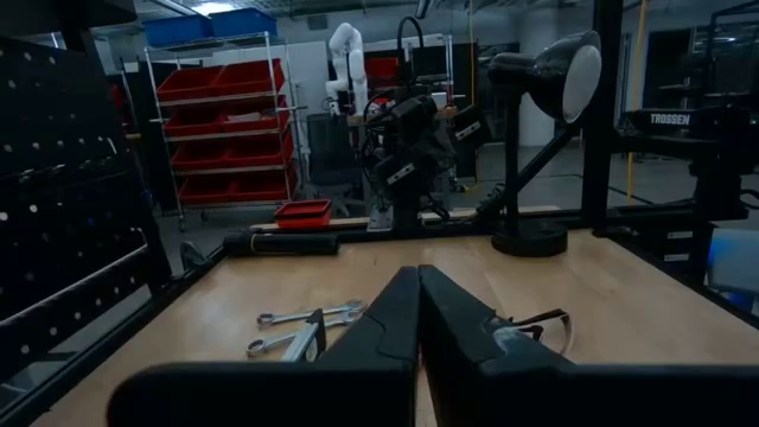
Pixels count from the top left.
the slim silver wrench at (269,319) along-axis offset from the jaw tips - 12.8 inches
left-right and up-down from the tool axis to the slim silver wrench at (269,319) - 6.2 inches left / 9.4 inches down
